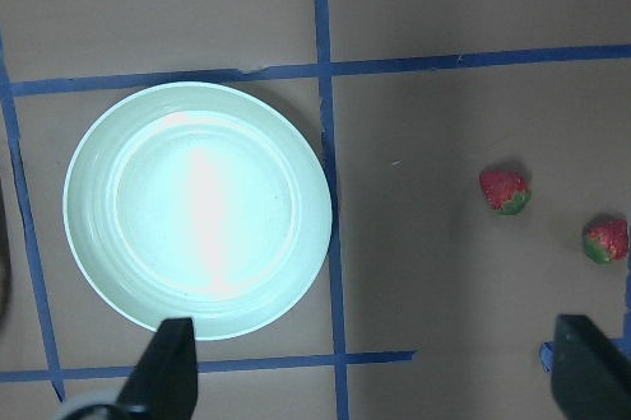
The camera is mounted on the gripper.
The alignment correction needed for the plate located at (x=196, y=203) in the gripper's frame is 12.0 centimetres to the left and 3.5 centimetres down.
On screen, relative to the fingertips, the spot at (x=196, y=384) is lower.
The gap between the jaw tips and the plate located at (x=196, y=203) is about 32.0 centimetres.
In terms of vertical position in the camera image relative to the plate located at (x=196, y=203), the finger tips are further down.
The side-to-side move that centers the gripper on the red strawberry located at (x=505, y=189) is 11.0 centimetres to the right.
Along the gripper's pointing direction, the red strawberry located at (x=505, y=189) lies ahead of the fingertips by 28.2 centimetres.
